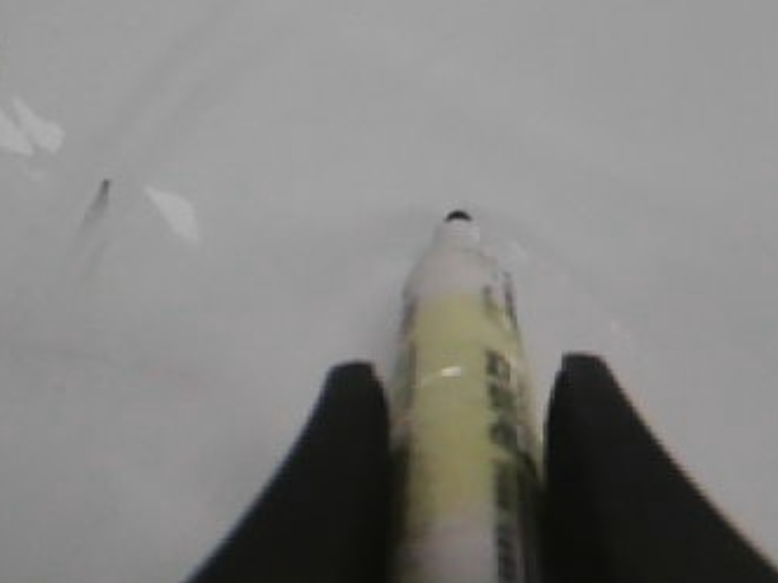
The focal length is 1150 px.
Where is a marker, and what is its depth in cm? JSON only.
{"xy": [464, 407], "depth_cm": 10.6}
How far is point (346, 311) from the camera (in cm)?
19.5
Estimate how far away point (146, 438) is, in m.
0.201
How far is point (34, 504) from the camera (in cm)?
20.4
